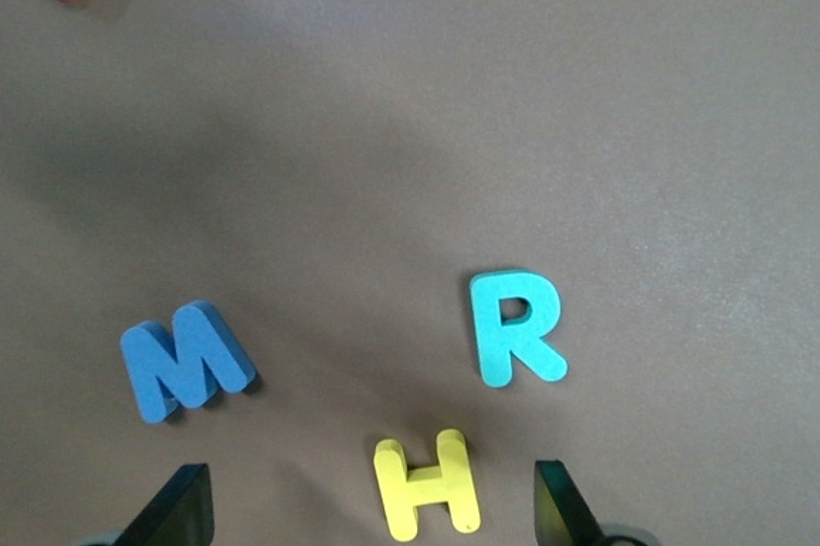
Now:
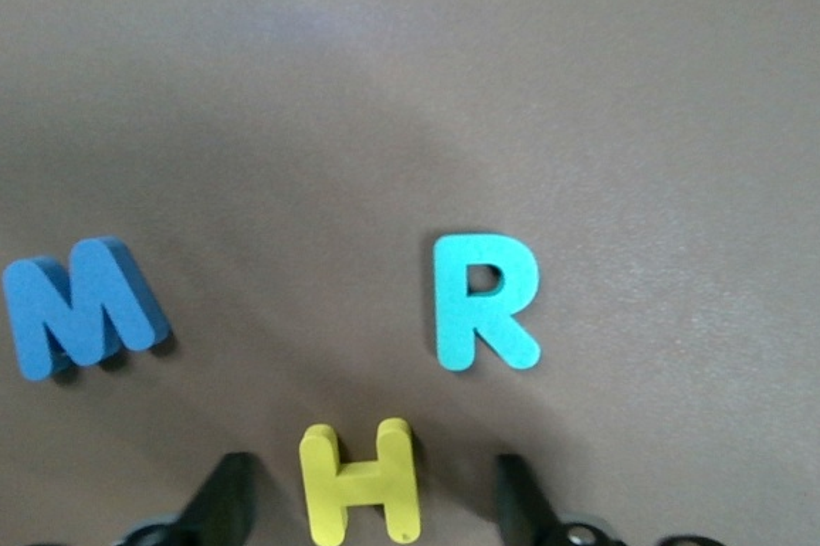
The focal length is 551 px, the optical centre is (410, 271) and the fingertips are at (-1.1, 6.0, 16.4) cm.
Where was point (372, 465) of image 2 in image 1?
[435, 470]
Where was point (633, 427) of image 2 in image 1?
[653, 420]
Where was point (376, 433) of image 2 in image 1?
[436, 443]
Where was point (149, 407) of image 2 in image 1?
[246, 437]
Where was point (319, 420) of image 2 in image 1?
[387, 435]
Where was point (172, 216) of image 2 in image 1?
[249, 278]
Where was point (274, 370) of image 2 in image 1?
[346, 398]
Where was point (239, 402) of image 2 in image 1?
[319, 426]
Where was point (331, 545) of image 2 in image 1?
[407, 538]
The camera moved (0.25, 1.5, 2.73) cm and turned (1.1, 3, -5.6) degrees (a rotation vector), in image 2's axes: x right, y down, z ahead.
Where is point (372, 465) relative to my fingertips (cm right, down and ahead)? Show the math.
Same point in image 1: (435, 470)
Lens distortion: small
Corrected for the turn = (435, 470) rotated by (-1.1, -3, 5.6) degrees = (386, 482)
Shift in y = 482 - 465 = 17 px
Pixels from centre = 482 - 271 = 211 px
Depth = (focal length × move down - pixels from centre × move ahead) / shift = (551 × 1.5 - 211 × 2.73) / 17 = (826.5 - 576.03) / 17 = 250.47 / 17 = 14.7 cm
Right of the camera = (x - centre x) × depth / focal length = (372 - 410) × 14.7 / 551 = -1.0 cm
Down from the camera = (y - centre y) × depth / focal length = (465 - 271) × 14.7 / 551 = 5.2 cm
Offset = (right, down, depth) - fingertips = (-1.0, 5.2, 14.7) - (-1.1, 6.0, 16.4) = (0.1, -0.8, -1.7) cm
If I closed now, would that point be between the fingertips? yes
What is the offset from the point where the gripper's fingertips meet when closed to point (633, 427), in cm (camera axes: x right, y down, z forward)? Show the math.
Same point in image 1: (653, 420)
Lens distortion: small
Corrected for the turn = (653, 420) rotated by (-1.1, -3, 5.6) degrees = (605, 450)
Shift in x = 605 - 633 = -28 px
Pixels from centre = 605 - 410 = 195 px
Depth = (focal length × move right - pixels from centre × move ahead) / shift = (551 × 0.25 - 195 × 2.73) / (-28) = (137.75 - 532.35) / (-28) = -394.6 / (-28) = 14.1 cm
Right of the camera = (x - centre x) × depth / focal length = (633 - 410) × 14.1 / 551 = 5.7 cm
Down from the camera = (y - centre y) × depth / focal length = (427 - 271) × 14.1 / 551 = 4.0 cm
Offset = (right, down, depth) - fingertips = (5.7, 4.0, 14.1) - (-1.1, 6.0, 16.4) = (6.8, -2.0, -2.3) cm
If I closed now, would that point be between the fingertips? no
